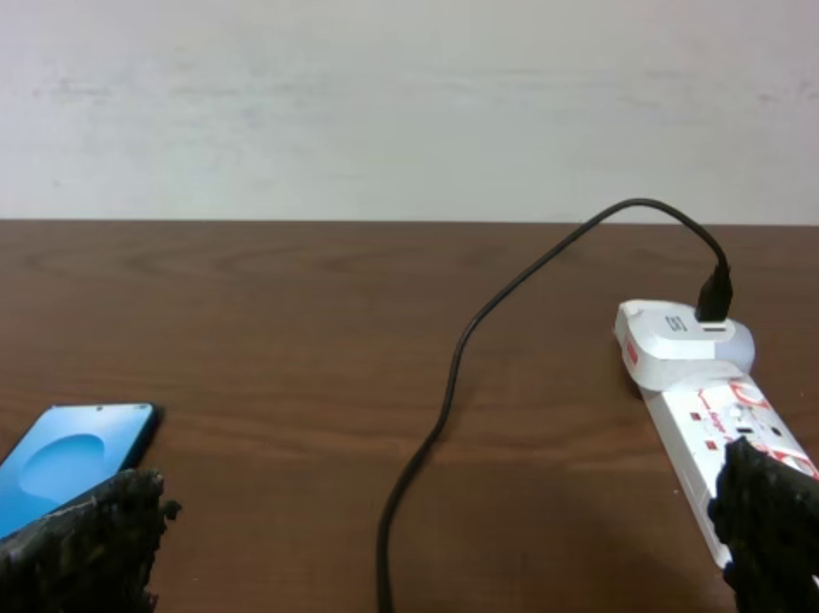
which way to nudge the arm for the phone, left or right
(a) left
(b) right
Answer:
(a) left
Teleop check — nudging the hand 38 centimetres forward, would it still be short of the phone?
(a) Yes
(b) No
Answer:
(b) No
